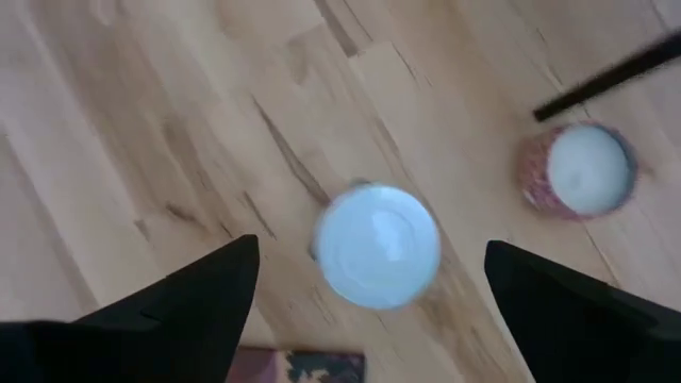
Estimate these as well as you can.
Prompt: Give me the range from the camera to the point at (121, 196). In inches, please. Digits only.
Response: 8.9

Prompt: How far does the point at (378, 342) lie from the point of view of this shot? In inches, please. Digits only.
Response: 9.0

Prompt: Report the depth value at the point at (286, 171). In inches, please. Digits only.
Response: 9.2

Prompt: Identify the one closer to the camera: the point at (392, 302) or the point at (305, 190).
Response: point at (392, 302)

